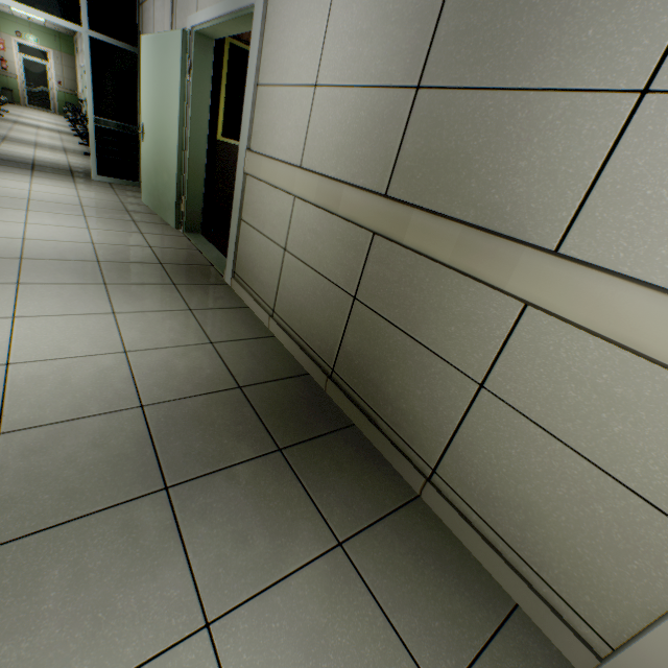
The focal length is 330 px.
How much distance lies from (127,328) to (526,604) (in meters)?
2.48

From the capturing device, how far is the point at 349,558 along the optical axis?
124cm

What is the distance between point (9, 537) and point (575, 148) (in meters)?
2.11

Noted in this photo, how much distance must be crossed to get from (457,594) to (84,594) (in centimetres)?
122

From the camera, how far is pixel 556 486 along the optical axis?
1.13m

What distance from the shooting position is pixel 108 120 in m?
5.45

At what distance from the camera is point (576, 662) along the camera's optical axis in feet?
3.65

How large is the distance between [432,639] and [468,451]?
0.63 meters

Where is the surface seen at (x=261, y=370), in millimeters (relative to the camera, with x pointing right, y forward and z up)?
(-464, 2139, -231)

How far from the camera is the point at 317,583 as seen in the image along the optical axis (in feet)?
3.75

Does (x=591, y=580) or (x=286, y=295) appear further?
(x=286, y=295)

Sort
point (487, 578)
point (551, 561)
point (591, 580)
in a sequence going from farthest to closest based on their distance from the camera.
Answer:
point (487, 578) > point (551, 561) > point (591, 580)

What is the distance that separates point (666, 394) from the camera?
898 mm

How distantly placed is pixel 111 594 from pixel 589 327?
161 centimetres

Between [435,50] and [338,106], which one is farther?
[338,106]

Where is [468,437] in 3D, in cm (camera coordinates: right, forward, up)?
(55, 138, -43)

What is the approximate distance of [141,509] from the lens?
1.21 meters

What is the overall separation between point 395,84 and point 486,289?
40.8 inches

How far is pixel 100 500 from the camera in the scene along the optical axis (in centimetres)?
120

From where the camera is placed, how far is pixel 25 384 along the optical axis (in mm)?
1573

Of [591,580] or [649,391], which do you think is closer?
[649,391]

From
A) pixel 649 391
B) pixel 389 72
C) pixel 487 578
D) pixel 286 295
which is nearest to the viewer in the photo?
pixel 649 391

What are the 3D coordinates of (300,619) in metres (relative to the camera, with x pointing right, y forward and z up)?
(-0.11, 1.04, -0.89)
